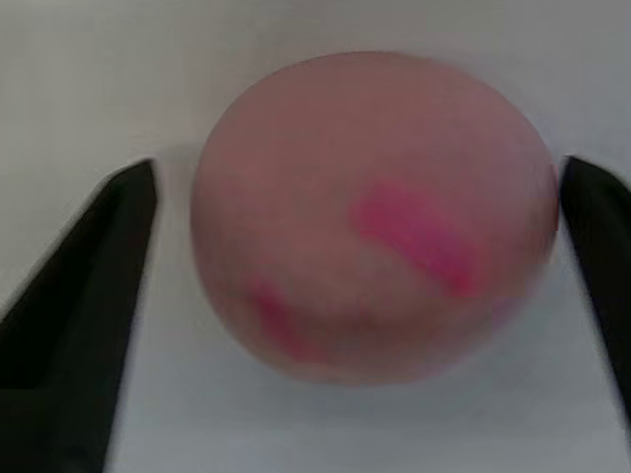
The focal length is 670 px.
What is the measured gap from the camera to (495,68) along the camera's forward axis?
15.8cm

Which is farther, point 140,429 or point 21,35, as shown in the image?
point 140,429

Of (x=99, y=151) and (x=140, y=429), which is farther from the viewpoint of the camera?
(x=140, y=429)

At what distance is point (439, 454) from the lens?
0.20 m

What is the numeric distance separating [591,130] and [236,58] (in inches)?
3.45

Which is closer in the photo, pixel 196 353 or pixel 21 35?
pixel 21 35

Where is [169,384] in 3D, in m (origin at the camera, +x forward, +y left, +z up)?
(0.186, 0.041, -0.041)

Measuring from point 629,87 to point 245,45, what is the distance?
9.2 cm

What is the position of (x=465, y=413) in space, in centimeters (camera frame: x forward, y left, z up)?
(19.2, -4.2, -5.0)

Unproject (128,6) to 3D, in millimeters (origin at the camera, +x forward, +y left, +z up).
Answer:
(150, 43, 53)

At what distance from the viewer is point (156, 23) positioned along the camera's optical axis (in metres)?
0.15

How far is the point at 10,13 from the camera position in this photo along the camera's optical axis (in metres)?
0.15

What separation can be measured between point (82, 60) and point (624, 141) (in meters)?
0.13

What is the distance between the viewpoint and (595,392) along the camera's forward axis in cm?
19.1

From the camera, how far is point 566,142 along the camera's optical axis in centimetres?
16.5

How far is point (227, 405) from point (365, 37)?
0.349 feet

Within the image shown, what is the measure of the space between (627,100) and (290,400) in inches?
4.59

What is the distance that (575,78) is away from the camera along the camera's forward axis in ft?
0.52

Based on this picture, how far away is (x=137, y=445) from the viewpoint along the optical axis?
0.19 meters

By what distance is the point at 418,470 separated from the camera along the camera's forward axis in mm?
199

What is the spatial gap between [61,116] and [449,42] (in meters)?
0.09
